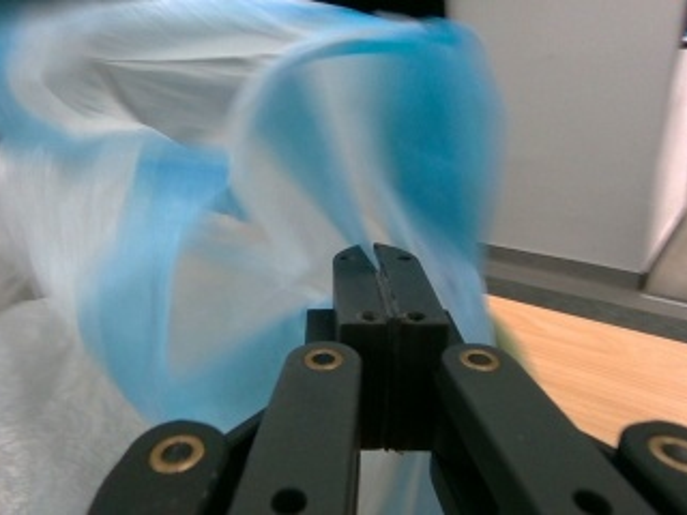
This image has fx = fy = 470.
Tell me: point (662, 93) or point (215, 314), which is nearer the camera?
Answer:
point (215, 314)
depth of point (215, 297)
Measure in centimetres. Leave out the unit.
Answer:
14.7
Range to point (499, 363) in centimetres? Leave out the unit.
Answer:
7.1
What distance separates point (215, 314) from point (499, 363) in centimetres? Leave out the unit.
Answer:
10.0
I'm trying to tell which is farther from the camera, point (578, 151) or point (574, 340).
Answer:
point (578, 151)
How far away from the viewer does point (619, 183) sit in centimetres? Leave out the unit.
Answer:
164.4
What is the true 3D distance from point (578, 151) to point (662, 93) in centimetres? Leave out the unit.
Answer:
29.0
